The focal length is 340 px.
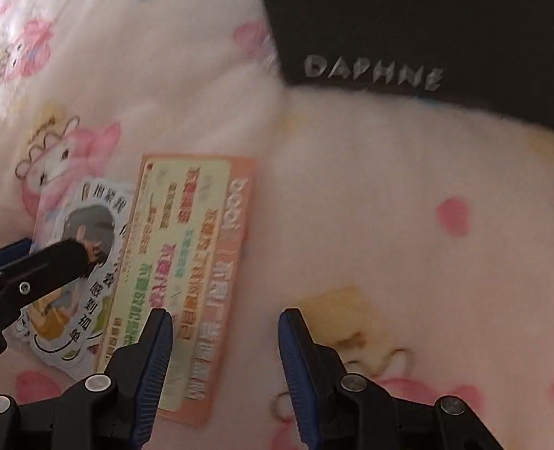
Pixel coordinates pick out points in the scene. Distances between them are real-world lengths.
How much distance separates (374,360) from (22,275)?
0.443 feet

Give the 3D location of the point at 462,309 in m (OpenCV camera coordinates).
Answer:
(0.073, 0.031, 0.116)

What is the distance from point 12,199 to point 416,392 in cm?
22.1

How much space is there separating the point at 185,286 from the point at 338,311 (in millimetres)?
60

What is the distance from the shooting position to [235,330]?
124 mm

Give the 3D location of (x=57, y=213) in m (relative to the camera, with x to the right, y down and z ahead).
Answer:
(-0.110, -0.006, 0.148)

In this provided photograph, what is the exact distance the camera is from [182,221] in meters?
0.140

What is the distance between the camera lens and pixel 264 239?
135mm

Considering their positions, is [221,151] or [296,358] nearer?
[296,358]

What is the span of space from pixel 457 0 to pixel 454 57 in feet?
0.104

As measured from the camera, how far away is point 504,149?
0.467 feet

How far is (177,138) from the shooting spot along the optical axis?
156 millimetres

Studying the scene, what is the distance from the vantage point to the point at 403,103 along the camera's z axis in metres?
0.158

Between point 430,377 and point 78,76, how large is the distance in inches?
9.85

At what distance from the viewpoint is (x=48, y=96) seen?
0.593 ft

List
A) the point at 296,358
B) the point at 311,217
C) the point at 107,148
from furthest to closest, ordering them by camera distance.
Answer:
1. the point at 107,148
2. the point at 311,217
3. the point at 296,358

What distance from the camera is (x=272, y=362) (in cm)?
11.9

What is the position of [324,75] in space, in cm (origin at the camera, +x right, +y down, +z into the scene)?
(2.7, -7.7, 16.7)

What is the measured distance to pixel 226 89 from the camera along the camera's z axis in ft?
0.542

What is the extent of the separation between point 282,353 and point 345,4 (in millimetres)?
139

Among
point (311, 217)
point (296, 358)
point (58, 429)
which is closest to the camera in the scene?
point (58, 429)

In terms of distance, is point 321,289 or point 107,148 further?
point 107,148

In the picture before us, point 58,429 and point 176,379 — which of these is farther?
point 176,379
